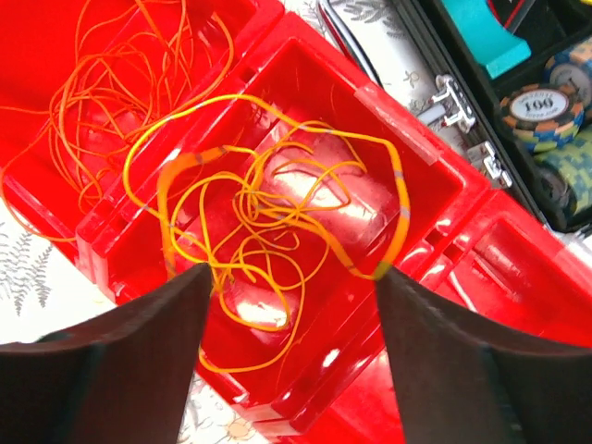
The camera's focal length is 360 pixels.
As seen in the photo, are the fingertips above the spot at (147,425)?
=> yes
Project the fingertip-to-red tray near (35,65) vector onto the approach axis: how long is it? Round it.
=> around 12 cm
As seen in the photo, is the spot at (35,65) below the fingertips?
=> no
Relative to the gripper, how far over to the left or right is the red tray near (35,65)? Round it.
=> 15 cm to the left
